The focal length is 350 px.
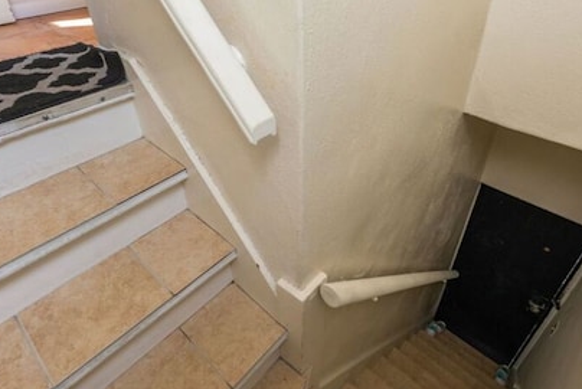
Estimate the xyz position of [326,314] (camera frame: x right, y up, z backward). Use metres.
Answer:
(0.12, -0.40, -1.25)

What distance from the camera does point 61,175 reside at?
117 centimetres

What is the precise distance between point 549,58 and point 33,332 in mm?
1711

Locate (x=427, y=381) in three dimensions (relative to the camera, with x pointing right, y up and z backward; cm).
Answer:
(82, -110, -222)

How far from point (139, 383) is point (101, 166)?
0.68 meters

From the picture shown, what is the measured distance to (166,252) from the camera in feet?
3.91

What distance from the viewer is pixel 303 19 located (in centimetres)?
55

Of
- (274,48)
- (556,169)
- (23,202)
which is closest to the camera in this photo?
(274,48)

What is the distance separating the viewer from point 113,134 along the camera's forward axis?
1266mm

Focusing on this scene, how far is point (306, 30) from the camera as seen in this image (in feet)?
1.87

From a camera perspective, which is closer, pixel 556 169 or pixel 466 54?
pixel 466 54

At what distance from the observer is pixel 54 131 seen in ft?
3.65

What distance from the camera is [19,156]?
1.07m

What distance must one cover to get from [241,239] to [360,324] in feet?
2.65

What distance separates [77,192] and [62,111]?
0.25 m

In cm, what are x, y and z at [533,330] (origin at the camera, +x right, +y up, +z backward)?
(178, -97, -264)

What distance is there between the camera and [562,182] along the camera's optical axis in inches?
78.6

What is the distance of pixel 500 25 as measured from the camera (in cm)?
111

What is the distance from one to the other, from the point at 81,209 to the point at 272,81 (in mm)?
737

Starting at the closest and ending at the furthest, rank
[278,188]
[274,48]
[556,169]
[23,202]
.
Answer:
[274,48], [278,188], [23,202], [556,169]

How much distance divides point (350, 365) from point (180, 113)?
140 centimetres

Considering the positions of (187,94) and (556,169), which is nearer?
(187,94)

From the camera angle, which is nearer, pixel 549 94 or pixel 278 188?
pixel 278 188
